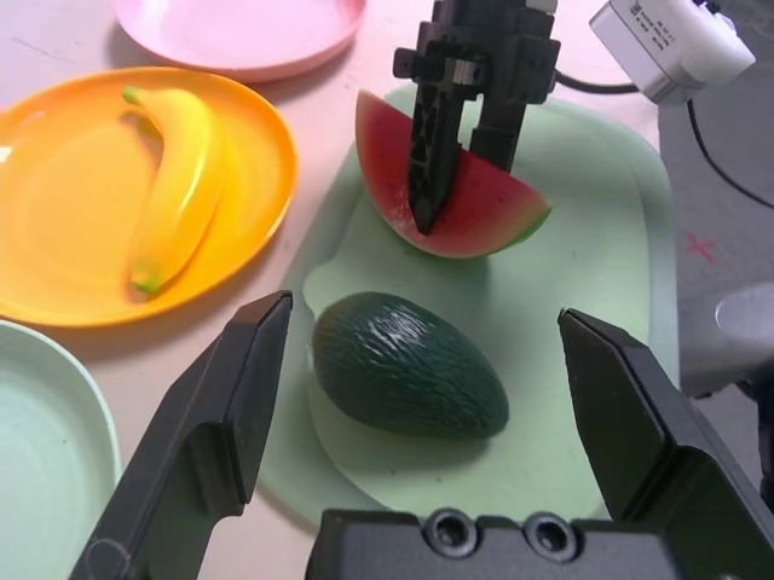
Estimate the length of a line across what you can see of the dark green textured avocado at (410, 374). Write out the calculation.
Real span ≈ 5.3 cm
Edges: (396, 433), (427, 311)
Span in pixels = √((427 - 396)² + (433 - 311)²) = 126 px
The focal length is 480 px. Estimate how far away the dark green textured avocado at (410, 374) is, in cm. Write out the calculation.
Distance = focal length · real span / span in pixels = 480 · 5.3 / 126 = 20.2 cm
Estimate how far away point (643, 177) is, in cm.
33.3
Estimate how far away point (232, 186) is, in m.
0.304
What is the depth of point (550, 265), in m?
0.290
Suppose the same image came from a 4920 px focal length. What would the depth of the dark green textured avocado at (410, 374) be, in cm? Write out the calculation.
Distance = focal length · real span / span in pixels = 4920 · 5.3 / 126 = 207.0 cm
